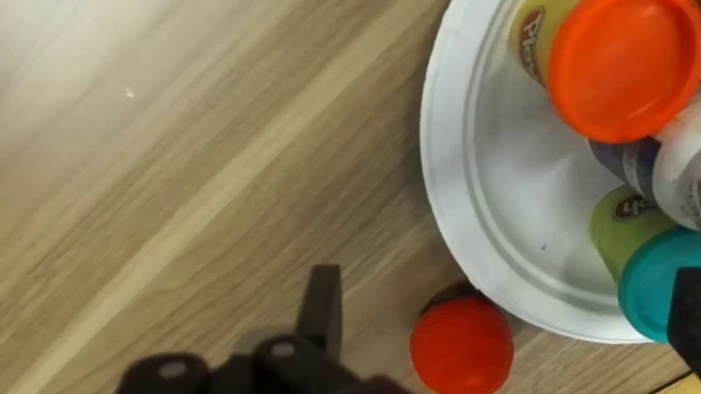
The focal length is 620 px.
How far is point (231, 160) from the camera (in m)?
0.247
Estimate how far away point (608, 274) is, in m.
0.282
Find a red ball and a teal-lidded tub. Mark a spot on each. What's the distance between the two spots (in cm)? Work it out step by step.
Red ball: at (463, 348), depth ≈ 24.8 cm
Teal-lidded tub: at (650, 286), depth ≈ 22.9 cm
Offset in the image plane ≈ 7.2 cm
Depth offset = 24.8 - 22.9 = 1.9 cm
Straight-line distance = sqrt(offset in the image plane^2 + depth offset^2) = sqrt(7.2^2 + 1.9^2) = 7.4 cm
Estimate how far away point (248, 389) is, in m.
0.111
